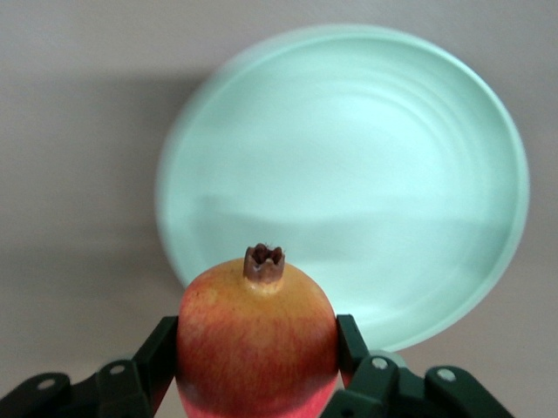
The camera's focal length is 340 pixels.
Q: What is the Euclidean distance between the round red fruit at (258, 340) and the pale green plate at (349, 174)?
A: 0.124 m
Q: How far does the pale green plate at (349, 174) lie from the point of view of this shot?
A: 0.216 m
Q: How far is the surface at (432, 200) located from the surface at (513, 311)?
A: 0.122 m
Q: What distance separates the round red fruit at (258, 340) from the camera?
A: 0.132 m
